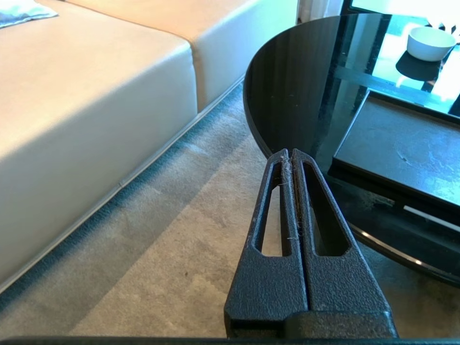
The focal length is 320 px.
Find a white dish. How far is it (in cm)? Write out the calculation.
Pixel: (432, 42)
Opposite edges: (408, 37), (449, 51)
Size in pixels = sqrt((449 - 408)**2 + (51 - 37)**2) = 43 px
Physical size ~ 10.7 cm
Distance from the camera = focal length * physical size / size in pixels = 320 * 10.7 / 43 = 79.6 cm
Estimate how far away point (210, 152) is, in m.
1.181
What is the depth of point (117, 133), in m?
0.768
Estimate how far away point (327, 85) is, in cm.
70.8
